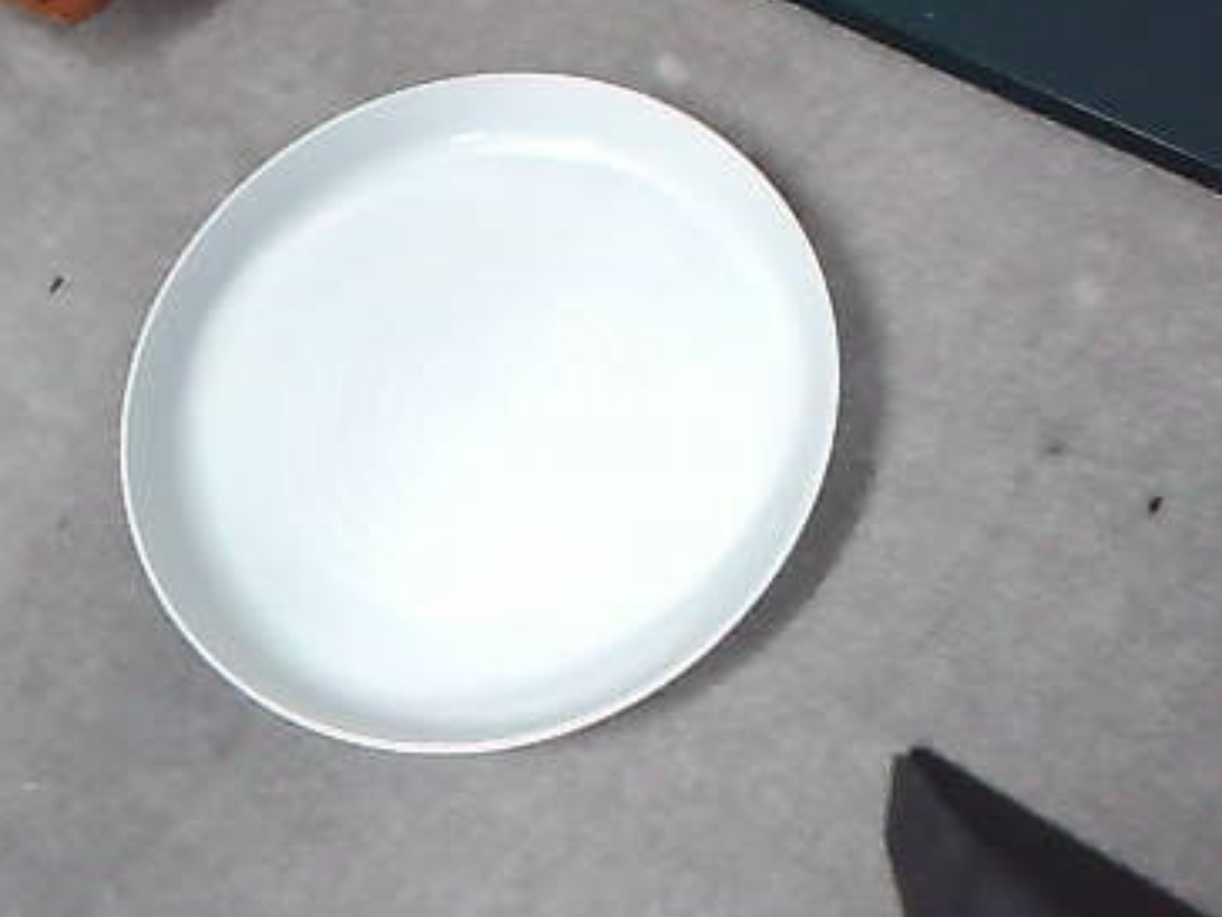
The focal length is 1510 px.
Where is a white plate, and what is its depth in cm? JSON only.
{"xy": [481, 418], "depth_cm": 39.2}
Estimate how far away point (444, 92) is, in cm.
42.0
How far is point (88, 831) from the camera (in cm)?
38.3
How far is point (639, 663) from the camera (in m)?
0.351
